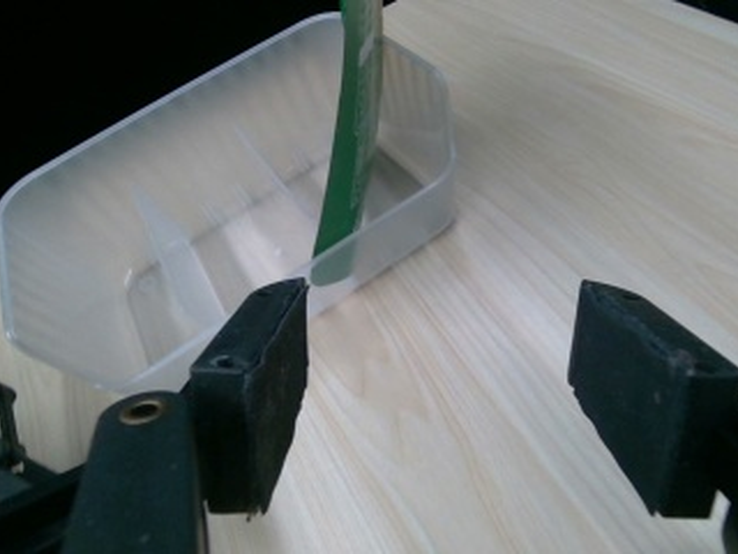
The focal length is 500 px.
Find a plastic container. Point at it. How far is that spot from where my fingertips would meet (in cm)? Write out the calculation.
Where the fingertips would meet: pixel (431, 306), depth ~ 11.2 cm
Plastic container: pixel (162, 220), depth ~ 34.4 cm
Forward = object depth - fingertip depth = 34.4 - 11.2 = 23.2 cm
Right of the fingertips ~ -16.6 cm
Down from the fingertips ~ -4.5 cm
Total distance = sqrt(forward**2 + right**2 + down**2) = sqrt(23.2**2 + (-16.6)**2 + (-4.5)**2) = 28.9 cm
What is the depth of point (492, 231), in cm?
30.6
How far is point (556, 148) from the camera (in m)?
0.332
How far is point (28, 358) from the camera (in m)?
0.337
